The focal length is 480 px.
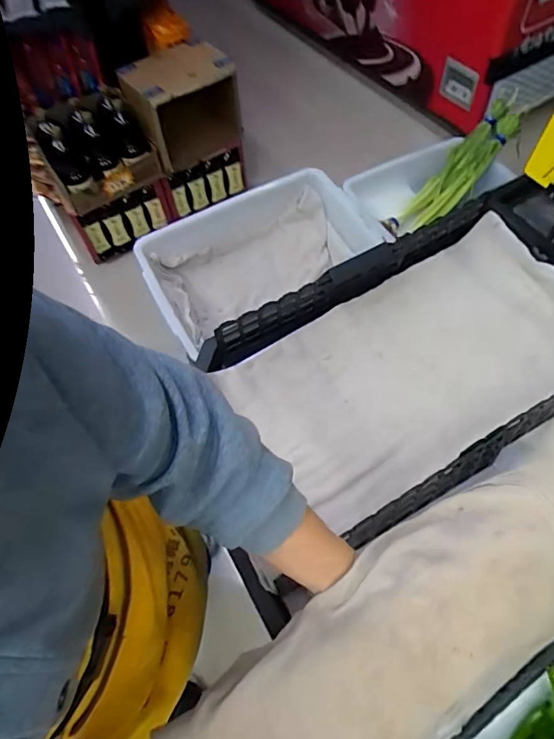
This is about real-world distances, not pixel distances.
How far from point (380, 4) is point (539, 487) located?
8.426 feet

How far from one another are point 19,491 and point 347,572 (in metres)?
0.339

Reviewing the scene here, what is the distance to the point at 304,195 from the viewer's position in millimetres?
1170

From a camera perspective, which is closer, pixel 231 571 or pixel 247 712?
pixel 247 712

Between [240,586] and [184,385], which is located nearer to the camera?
[184,385]

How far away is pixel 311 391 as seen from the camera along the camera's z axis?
0.840m

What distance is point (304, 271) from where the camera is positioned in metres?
1.213

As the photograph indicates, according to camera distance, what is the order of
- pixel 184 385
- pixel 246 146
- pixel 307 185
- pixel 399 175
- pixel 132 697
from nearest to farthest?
pixel 184 385, pixel 132 697, pixel 307 185, pixel 399 175, pixel 246 146

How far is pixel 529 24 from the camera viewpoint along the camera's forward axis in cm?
180.3

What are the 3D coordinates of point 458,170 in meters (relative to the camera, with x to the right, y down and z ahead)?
(0.465, -0.508, 1.236)

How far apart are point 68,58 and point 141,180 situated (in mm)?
433

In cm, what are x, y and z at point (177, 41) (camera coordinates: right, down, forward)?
(-35.7, -117.6, 173.6)

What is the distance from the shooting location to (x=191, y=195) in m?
2.062

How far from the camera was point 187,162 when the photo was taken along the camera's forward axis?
184.1cm

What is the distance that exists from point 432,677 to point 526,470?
25.5 cm

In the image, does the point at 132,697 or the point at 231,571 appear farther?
the point at 231,571

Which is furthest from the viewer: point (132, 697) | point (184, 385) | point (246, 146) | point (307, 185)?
point (246, 146)

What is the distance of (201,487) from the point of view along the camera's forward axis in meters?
0.402

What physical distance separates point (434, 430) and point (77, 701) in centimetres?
59.1

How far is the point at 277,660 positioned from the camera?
43.8 cm

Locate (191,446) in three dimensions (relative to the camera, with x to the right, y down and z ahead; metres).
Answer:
(-0.066, 0.060, 0.374)

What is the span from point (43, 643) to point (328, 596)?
0.928 feet

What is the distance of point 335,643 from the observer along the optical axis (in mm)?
431
